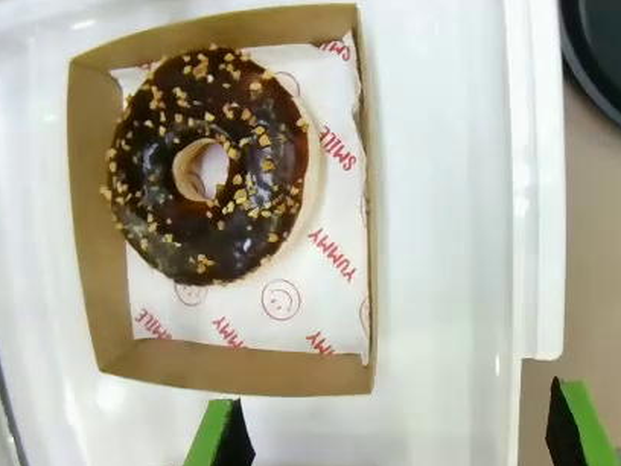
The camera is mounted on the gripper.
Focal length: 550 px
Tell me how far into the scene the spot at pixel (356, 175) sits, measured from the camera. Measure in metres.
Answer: Somewhere near 0.221 metres.
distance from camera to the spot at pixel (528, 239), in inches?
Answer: It's about 7.4 inches away.
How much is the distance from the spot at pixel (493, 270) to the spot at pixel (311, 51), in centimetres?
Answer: Best guess: 11.3 centimetres.
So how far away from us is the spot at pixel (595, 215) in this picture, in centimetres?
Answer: It's 19.4 centimetres away.
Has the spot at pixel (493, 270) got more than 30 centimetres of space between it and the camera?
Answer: no
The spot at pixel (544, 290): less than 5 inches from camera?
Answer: no
